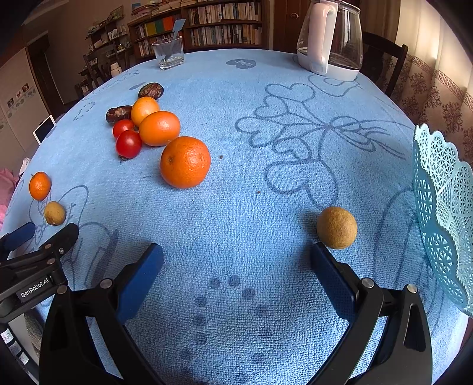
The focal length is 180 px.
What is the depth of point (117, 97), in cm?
25.6
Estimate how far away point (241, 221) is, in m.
0.119
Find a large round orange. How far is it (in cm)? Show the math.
Pixel: (184, 165)
Endpoints: (173, 186), (196, 138)
Span in pixels = √((196 − 173)² + (186 − 138)²) = 53 px
Physical span ≈ 3.7 cm
Depth = focal length × physical span ÷ span in pixels = 180 × 3.7 ÷ 53 = 12.6 cm
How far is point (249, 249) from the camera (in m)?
0.108
